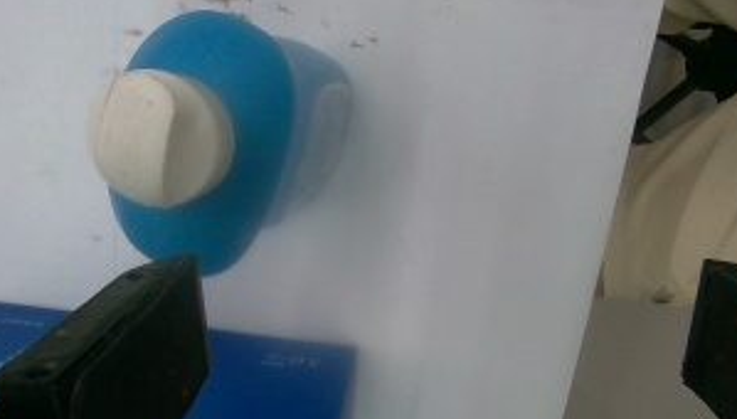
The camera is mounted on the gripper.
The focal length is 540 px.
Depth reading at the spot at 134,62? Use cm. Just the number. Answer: 15.9
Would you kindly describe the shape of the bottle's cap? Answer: The cap is roundish, with a raised ridge across it.
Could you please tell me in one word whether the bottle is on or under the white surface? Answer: On
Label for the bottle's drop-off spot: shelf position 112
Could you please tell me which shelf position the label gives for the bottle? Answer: The label gives shelf position 112.
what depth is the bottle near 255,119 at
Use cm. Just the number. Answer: 15.2
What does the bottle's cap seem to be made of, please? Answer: The cap seems to be made of plastic.
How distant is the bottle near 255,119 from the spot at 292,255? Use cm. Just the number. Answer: 19.3
